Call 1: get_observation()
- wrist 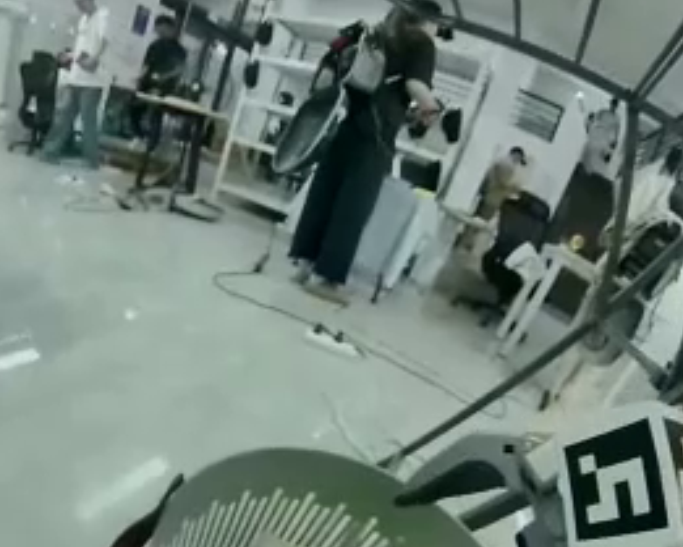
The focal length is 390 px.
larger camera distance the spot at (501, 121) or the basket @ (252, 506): the spot at (501, 121)
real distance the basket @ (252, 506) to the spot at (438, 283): 361 cm
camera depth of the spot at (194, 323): 121 cm
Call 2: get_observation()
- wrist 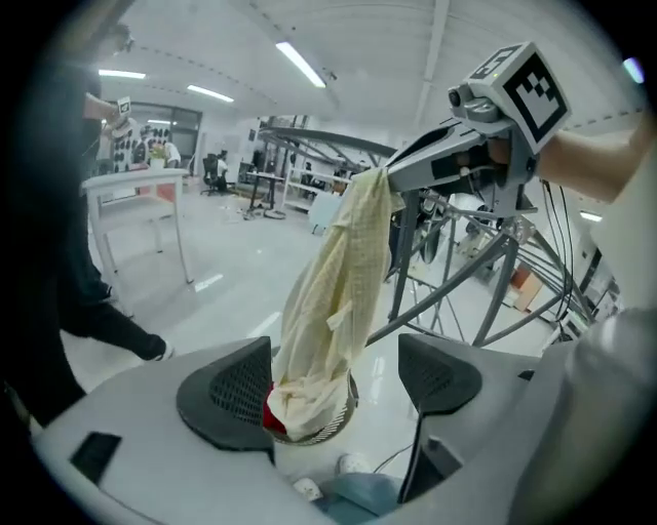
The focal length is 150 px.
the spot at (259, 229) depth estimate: 213 cm
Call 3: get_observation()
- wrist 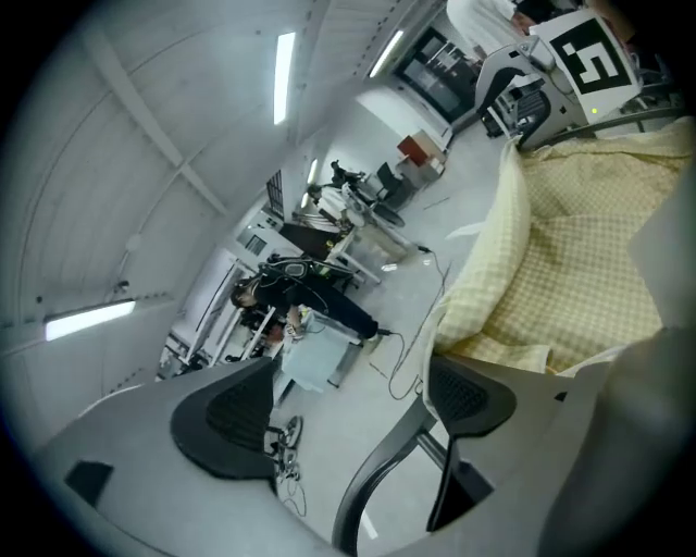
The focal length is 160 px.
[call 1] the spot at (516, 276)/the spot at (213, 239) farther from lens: the spot at (516, 276)
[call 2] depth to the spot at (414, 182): 12 cm
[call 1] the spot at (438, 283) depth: 384 cm
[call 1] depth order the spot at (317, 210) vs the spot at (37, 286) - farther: the spot at (317, 210)
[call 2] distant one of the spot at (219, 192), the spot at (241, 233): the spot at (219, 192)
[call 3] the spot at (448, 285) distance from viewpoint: 129 cm
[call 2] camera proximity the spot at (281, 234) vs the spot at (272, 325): the spot at (272, 325)
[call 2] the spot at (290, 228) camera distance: 249 cm
